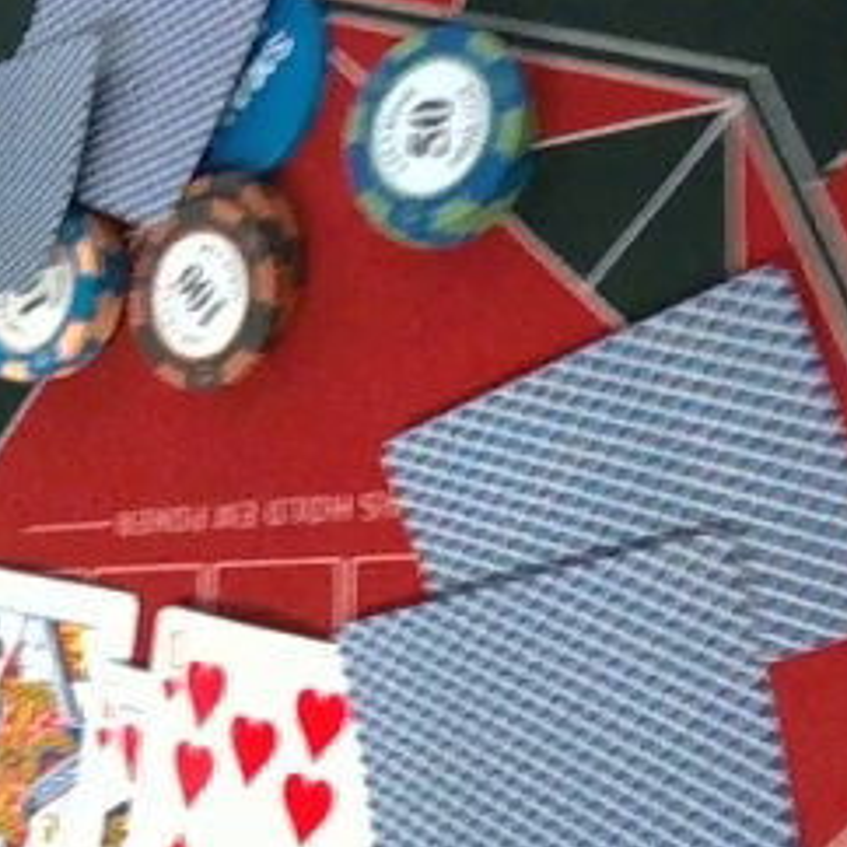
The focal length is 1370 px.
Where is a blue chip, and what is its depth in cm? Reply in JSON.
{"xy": [281, 82], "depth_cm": 28.8}
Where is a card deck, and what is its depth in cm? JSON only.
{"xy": [33, 642], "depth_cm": 31.5}
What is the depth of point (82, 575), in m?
0.31
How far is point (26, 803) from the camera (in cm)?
31.2
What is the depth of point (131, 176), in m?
0.30
